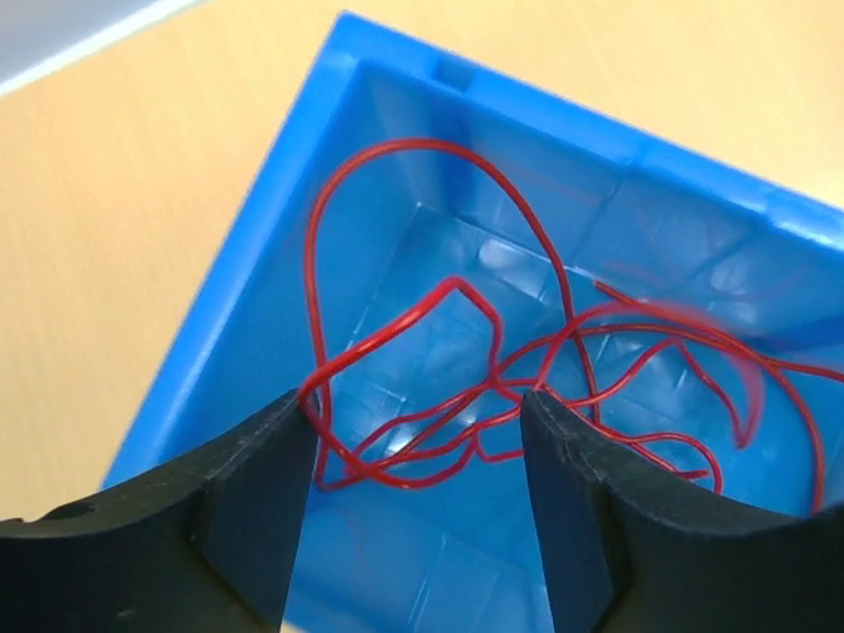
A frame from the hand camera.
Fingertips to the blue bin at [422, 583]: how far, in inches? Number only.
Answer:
3.9
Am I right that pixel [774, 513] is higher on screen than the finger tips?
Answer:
no
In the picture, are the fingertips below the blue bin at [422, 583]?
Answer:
no
